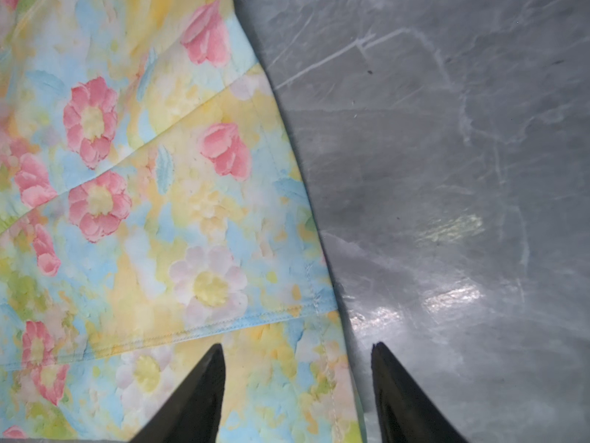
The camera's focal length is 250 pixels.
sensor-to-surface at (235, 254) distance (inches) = 6
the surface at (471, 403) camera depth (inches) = 5
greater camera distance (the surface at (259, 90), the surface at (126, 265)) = surface at (126, 265)
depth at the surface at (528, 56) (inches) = 4
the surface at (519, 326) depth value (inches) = 5
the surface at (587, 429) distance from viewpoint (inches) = 5
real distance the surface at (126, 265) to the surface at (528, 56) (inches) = 10
